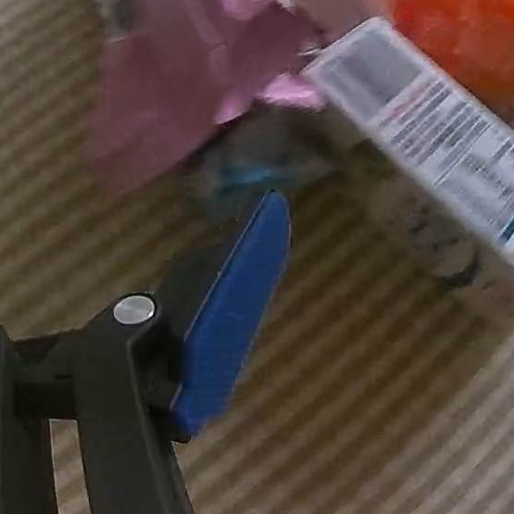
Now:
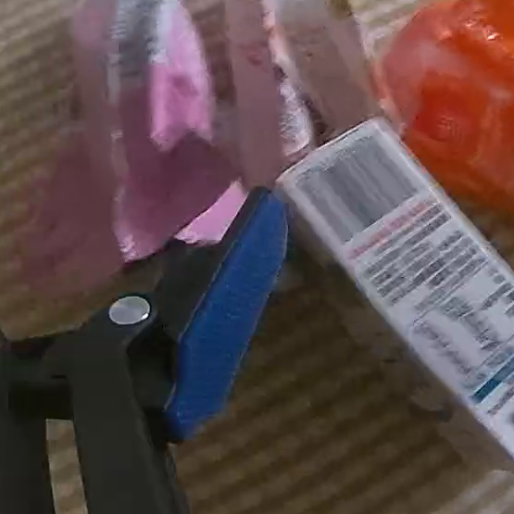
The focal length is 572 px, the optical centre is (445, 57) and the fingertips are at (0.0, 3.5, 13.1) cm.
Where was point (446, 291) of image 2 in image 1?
[461, 150]
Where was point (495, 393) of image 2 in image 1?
out of view
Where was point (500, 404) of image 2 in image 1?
out of view
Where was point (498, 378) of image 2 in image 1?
out of view
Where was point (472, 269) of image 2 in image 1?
[479, 131]
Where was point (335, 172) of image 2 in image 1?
[352, 62]
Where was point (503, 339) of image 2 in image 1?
out of view
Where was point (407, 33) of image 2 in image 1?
out of view
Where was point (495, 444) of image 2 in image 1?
out of view
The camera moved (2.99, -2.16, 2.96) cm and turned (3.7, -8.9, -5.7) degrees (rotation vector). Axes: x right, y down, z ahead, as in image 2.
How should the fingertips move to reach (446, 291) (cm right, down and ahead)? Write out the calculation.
Match in image 1: (461, 150)
Lens distortion: too large to triangulate
Estimated depth ≈ 14.2 cm
Right of the camera ≈ 0.0 cm
Down from the camera ≈ 6.2 cm
Offset = (right, down, depth) − fingertips = (0.0, 6.2, 14.2) − (0.0, 3.5, 13.1) = (0.0, 2.7, 1.1) cm
Between the fingers? no
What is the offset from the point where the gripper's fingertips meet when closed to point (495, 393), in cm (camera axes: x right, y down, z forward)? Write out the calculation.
Match in image 1: out of view, so can't triangulate
Estimated depth ≈ 12.8 cm
Right of the camera ≈ 1.3 cm
Down from the camera ≈ 8.6 cm
Offset = (right, down, depth) − fingertips = (1.3, 8.6, 12.8) − (0.0, 3.5, 13.1) = (1.3, 5.1, -0.3) cm
Between the fingers? no
